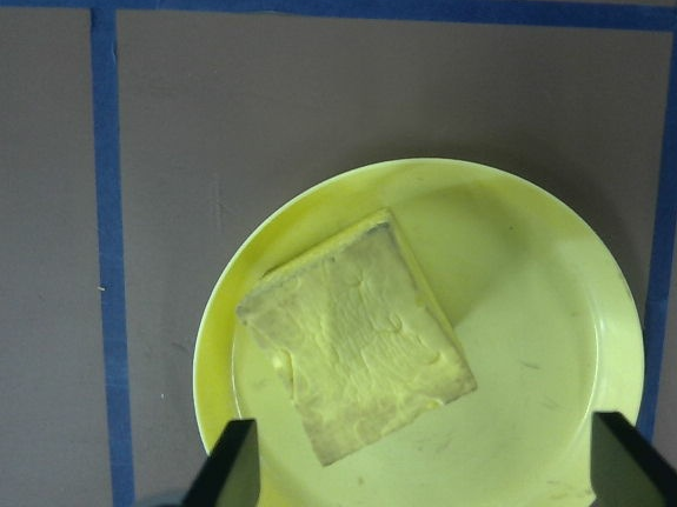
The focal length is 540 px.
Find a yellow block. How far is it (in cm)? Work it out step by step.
Position in the image: (359, 337)
Endpoints: (307, 257), (403, 427)
Apparent size = sqrt((403 - 307)^2 + (427 - 257)^2) = 195 px
Real size: about 6.4 cm
Depth = focal length * real size / apparent size = 540 * 6.4 / 195 = 17.7 cm
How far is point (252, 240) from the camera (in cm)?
21.2
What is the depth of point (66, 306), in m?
0.228
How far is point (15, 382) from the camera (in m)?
0.232
